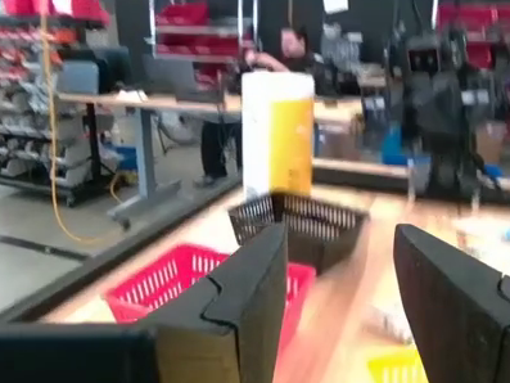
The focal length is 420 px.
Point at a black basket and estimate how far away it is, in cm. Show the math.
Pixel: (323, 222)
Endpoints: (229, 210), (355, 247)
Apparent size = sqrt((355 - 229)^2 + (247 - 210)^2) = 131 px
Real size ≈ 16.6 cm
Depth = focal length * real size / apparent size = 420 * 16.6 / 131 = 53.2 cm
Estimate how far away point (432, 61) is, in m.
0.582
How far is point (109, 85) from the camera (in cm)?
254.1
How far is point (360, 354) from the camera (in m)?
0.356
